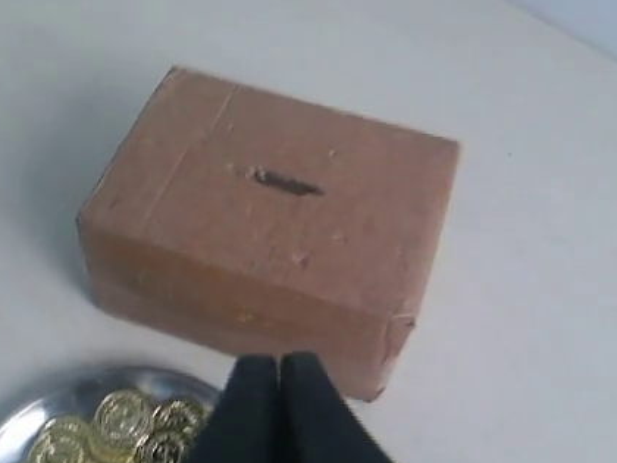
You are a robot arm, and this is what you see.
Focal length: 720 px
Let me know the depth of the spot at pixel [2, 281]. Tell me briefly.
About 50.0 cm from the camera.
Tell me the distance from the camera to the spot at pixel [179, 127]. Answer in a sentence.
I'd estimate 45.1 cm.
Tell me how far it is between the spot at pixel [589, 2] and the spot at pixel [2, 281]. Tell me briefly.
Roughly 51.0 cm in a straight line.
